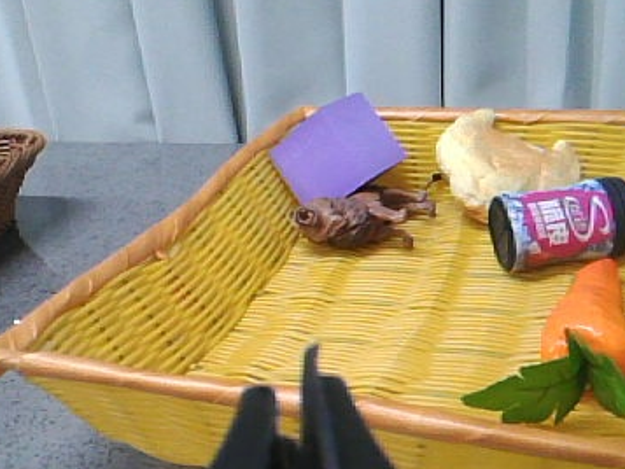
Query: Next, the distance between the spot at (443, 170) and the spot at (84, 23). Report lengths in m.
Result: about 0.403 meters
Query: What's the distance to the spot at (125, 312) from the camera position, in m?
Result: about 0.431 meters
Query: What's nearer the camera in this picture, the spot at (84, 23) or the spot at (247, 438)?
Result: the spot at (247, 438)
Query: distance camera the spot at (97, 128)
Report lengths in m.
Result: about 0.864 meters
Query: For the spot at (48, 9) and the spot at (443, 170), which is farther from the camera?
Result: the spot at (48, 9)
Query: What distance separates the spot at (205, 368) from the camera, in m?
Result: about 0.455 meters
